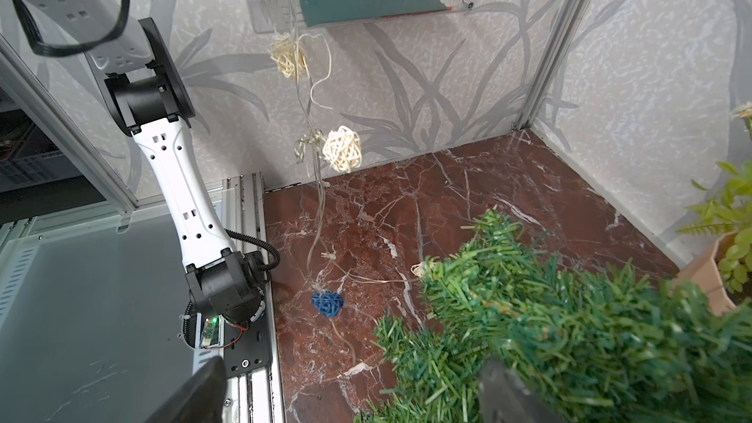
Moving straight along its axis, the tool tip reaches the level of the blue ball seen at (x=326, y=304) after 317 millimeters.
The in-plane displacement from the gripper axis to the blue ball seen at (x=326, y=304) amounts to 45 millimeters left and 288 millimeters down.
